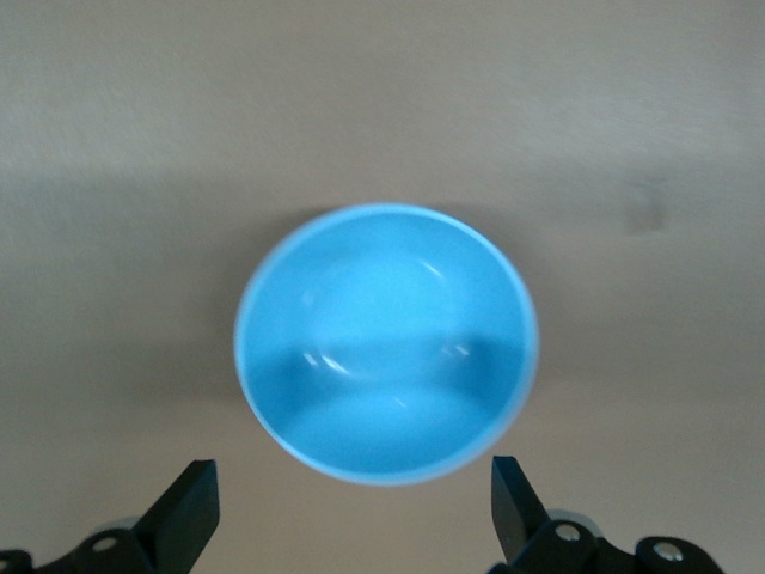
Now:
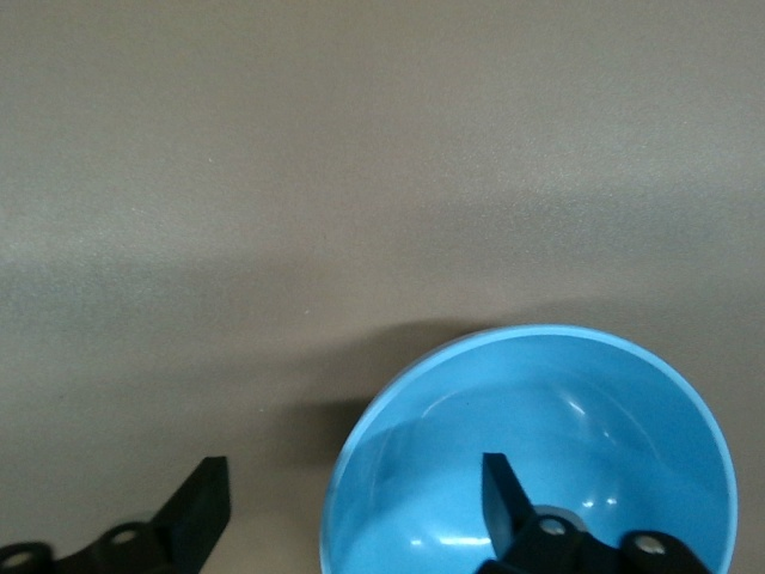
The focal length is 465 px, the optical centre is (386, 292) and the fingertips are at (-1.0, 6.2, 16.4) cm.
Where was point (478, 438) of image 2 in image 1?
[363, 293]
